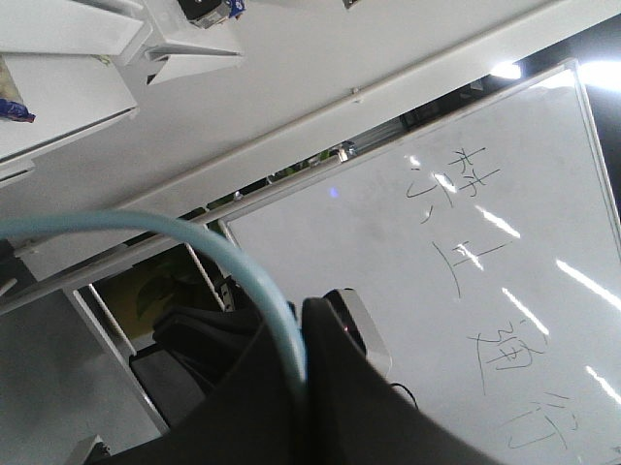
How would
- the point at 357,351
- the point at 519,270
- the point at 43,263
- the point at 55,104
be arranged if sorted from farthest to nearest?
the point at 43,263 > the point at 519,270 > the point at 55,104 > the point at 357,351

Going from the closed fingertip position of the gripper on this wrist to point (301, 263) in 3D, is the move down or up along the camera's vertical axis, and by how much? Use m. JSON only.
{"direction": "down", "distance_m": 0.096}

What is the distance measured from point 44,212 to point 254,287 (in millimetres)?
1441

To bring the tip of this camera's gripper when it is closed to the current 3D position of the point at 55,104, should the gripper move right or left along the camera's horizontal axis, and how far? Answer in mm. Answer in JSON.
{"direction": "left", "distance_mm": 403}

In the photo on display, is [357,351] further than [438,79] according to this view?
No

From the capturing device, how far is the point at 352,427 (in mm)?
67

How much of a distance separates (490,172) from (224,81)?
699 millimetres

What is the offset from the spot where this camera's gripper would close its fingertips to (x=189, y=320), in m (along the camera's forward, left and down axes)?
(0.197, 0.071, 0.041)

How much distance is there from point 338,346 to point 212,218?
1.042 meters

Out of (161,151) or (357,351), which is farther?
(161,151)

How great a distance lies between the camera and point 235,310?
38.2 cm

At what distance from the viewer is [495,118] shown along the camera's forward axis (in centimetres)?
103.9

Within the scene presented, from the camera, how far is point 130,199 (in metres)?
1.372

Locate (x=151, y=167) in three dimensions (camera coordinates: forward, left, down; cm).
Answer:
(133.6, 40.5, -12.4)

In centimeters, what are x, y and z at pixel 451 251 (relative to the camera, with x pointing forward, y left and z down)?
(112.7, -36.1, 9.3)

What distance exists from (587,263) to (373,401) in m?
1.262

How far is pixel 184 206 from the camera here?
4.540ft

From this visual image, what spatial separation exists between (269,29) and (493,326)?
929 mm

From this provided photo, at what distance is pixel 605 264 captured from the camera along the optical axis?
1.142 m

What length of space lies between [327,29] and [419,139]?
40.8 cm

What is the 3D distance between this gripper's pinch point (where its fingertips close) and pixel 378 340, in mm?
251

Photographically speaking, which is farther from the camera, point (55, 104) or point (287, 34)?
point (287, 34)

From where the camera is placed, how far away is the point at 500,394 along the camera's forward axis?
1234mm

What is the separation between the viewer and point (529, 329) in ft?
3.881

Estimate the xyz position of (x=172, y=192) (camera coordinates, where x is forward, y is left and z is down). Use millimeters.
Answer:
(1366, 357, -55)

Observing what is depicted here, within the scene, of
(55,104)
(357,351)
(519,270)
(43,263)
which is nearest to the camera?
(357,351)

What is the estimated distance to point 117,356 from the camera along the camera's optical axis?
1.239 meters
